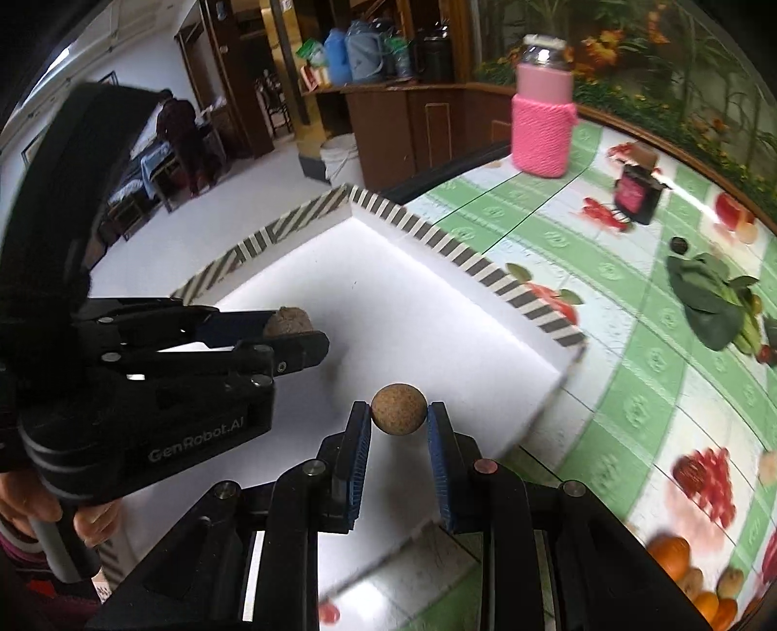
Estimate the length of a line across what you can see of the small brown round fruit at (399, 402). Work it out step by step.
Actual size ≈ 2.1 cm
Edge pixels: (399, 383), (399, 435)
Size in the image = 435 - 383 = 52 px
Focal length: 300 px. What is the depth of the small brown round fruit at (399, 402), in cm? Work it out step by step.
Distance = focal length * actual size / size in the image = 300 * 2.1 / 52 = 12.1 cm
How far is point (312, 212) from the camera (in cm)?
22.8
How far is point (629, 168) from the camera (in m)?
0.22
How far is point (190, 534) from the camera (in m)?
0.04
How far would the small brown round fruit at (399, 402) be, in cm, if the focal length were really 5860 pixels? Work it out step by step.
Distance = focal length * actual size / size in the image = 5860 * 2.1 / 52 = 236.7 cm
